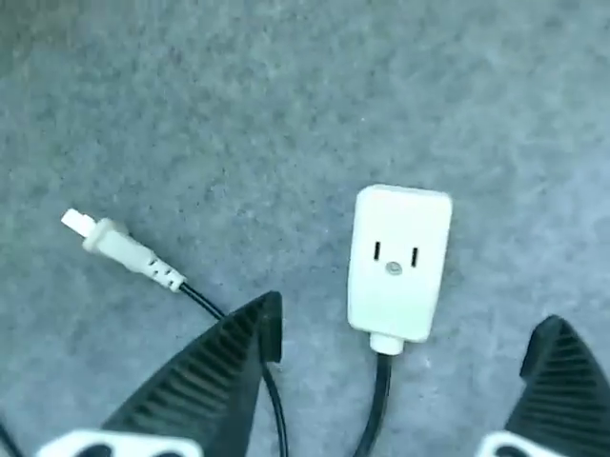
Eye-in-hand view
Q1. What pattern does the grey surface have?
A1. Mottled, with lighter and darker patches

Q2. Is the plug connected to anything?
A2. No, the plug is lying unplugged on the surface.

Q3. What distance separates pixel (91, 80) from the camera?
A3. approx. 18.7 cm

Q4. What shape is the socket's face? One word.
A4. Rectangular

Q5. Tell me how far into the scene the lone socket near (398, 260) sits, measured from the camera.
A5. approx. 13.7 cm

